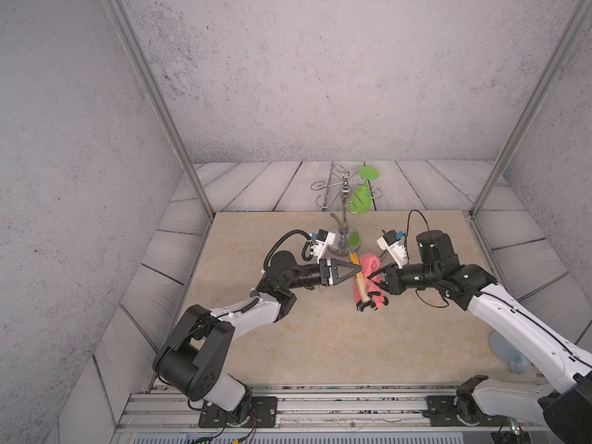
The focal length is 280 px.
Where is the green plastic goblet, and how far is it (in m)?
(362, 194), 1.005 m
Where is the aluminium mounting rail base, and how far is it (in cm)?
(249, 414), 73.5 cm
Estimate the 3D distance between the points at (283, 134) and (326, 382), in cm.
81.9
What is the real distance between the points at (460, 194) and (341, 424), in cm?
98.4
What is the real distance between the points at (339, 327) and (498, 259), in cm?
71.0
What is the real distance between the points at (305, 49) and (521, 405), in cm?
98.7
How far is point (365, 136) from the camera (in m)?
1.009
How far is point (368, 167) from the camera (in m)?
1.094
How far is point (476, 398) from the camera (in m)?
0.627
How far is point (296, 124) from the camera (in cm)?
97.4
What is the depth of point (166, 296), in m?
0.949
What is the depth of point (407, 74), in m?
0.852
